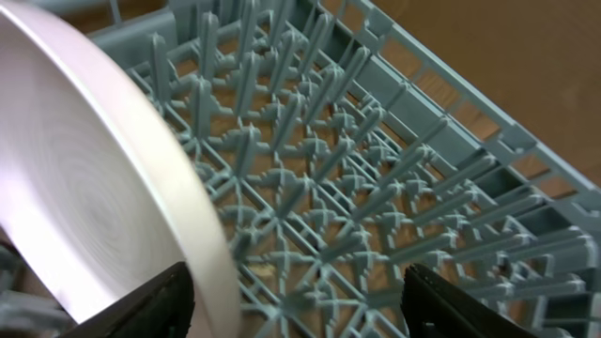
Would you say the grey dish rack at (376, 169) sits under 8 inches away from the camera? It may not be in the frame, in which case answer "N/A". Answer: no
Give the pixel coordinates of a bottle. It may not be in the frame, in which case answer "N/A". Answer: N/A
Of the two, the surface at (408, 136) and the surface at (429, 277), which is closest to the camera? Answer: surface at (429, 277)
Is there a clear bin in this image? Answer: no
